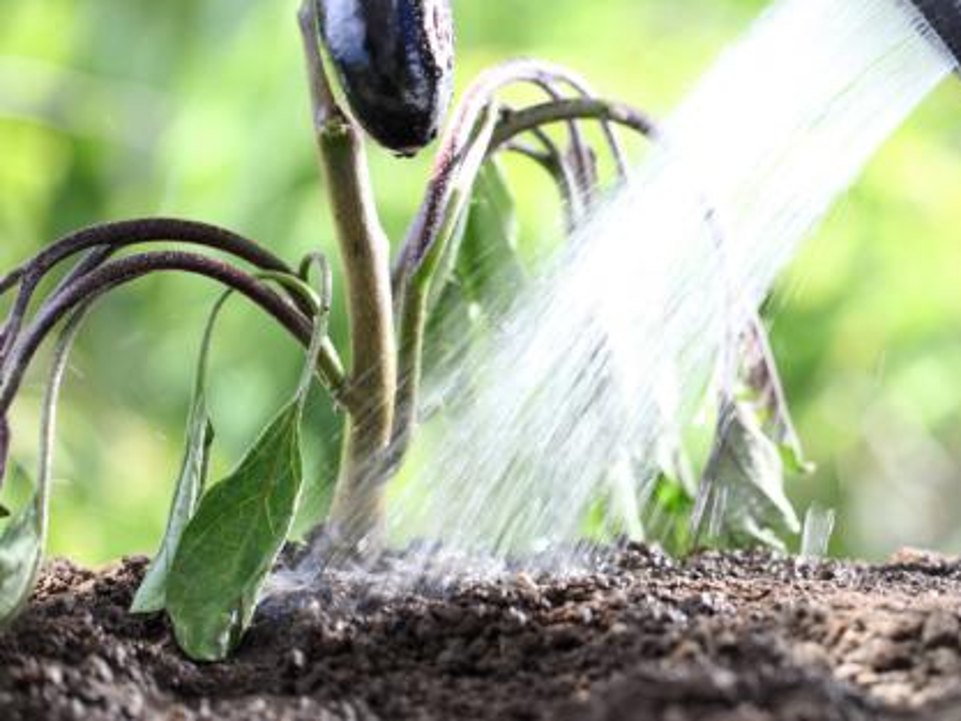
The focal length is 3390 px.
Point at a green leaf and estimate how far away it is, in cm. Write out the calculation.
Position in the image: (245, 521)
Edges: (190, 655), (328, 272)
Size in pixels = √((328 − 190)² + (655 − 272)²) = 407 px
True size ≈ 13.7 cm
Distance from the camera = focal length × true size ÷ size in pixels = 3390 × 13.7 ÷ 407 = 114.1 cm
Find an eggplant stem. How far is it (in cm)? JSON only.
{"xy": [358, 293], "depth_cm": 117.8}
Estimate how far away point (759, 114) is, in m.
1.233
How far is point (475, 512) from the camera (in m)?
1.221
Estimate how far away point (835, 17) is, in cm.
122.5
